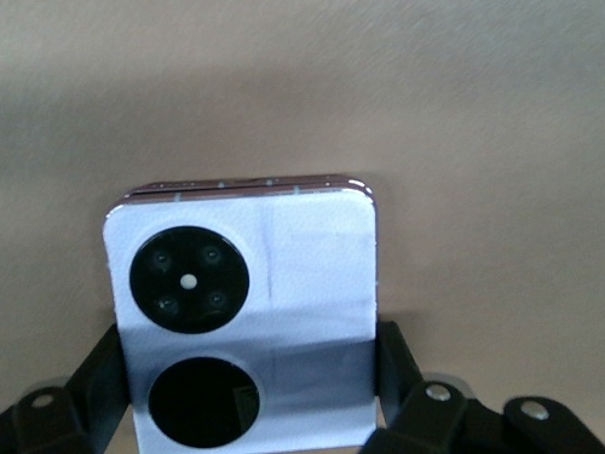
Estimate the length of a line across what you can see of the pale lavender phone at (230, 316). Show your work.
Actual size ≈ 6.9 cm
Edge pixels: (118, 322), (375, 310)
Size in pixels = √((375 - 118)² + (322 - 310)²) = 257 px
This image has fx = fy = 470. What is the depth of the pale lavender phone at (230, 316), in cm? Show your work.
Distance = focal length · actual size / size in pixels = 470 · 6.9 / 257 = 12.6 cm
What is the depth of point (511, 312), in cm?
14.7
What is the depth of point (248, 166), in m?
0.13
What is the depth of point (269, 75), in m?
0.13
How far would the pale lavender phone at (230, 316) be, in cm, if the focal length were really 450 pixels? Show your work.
Distance = focal length · actual size / size in pixels = 450 · 6.9 / 257 = 12.1 cm
